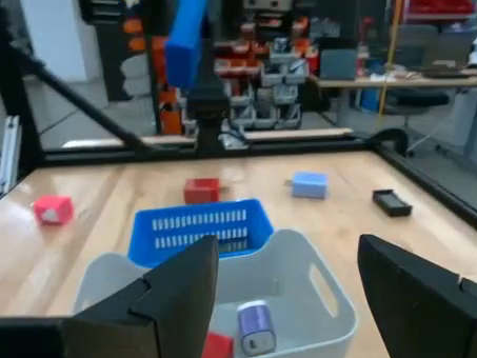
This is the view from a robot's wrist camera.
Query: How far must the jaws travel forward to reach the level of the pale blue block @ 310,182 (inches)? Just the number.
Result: 16.5
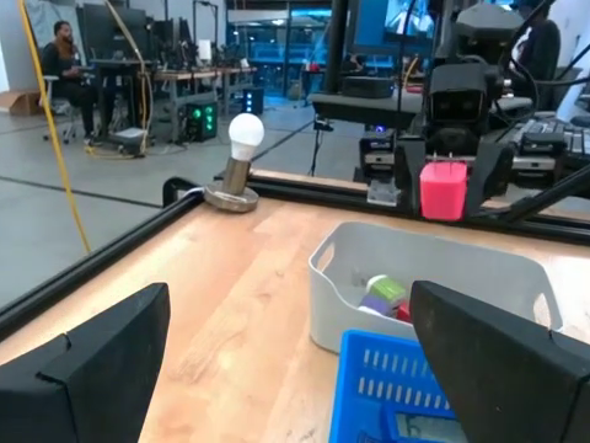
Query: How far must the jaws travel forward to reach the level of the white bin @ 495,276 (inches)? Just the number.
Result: 10.1
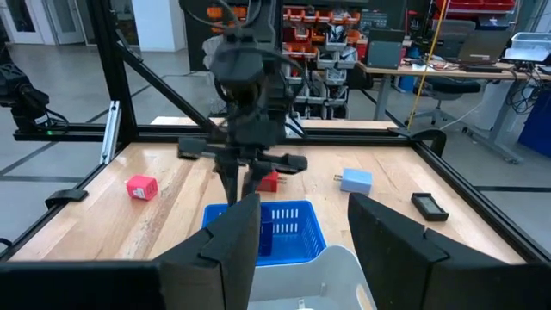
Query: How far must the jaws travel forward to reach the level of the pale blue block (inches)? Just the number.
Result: 14.4
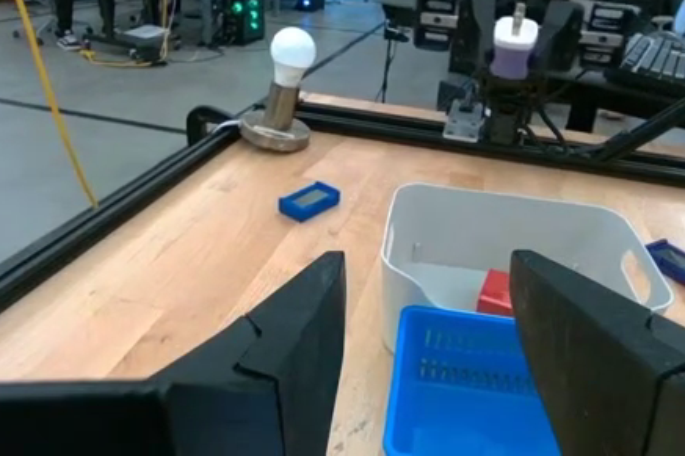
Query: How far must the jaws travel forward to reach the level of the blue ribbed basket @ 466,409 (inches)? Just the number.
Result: 6.4
